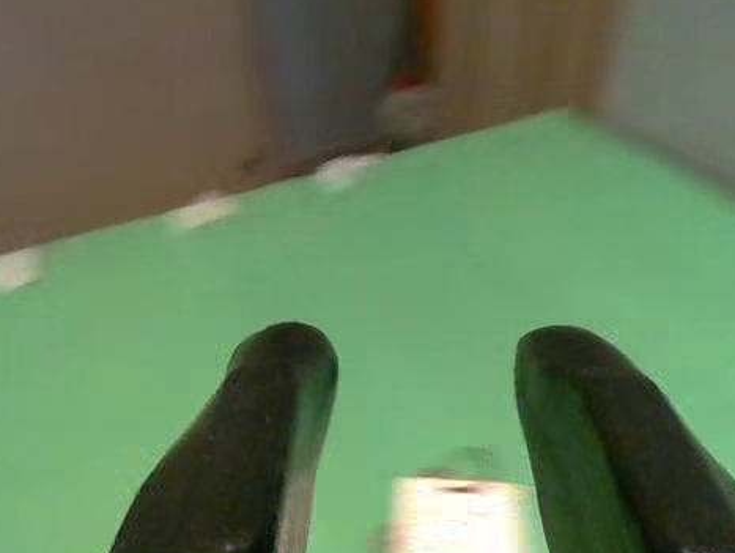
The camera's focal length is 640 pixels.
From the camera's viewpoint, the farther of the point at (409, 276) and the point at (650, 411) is the point at (409, 276).
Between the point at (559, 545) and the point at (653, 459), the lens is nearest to the point at (653, 459).
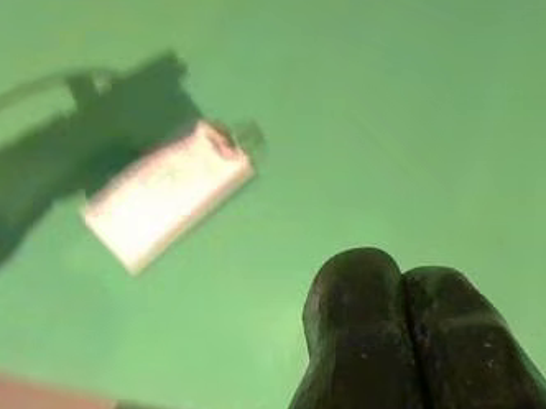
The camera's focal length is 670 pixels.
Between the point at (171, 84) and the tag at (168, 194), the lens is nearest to the tag at (168, 194).
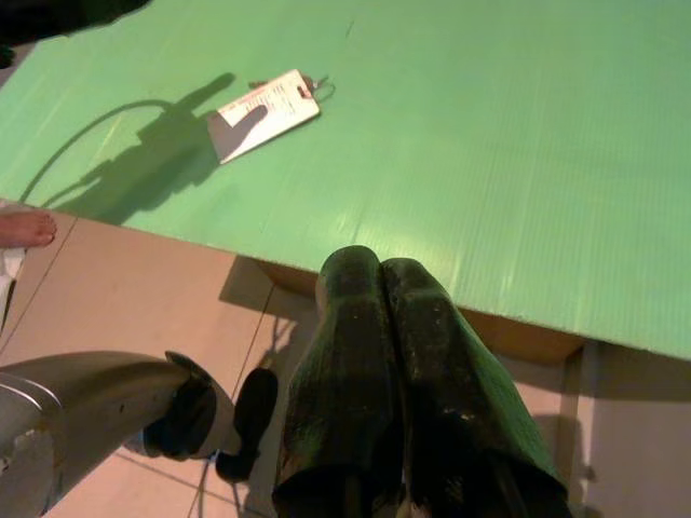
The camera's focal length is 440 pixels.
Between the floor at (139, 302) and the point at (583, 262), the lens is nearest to the point at (583, 262).
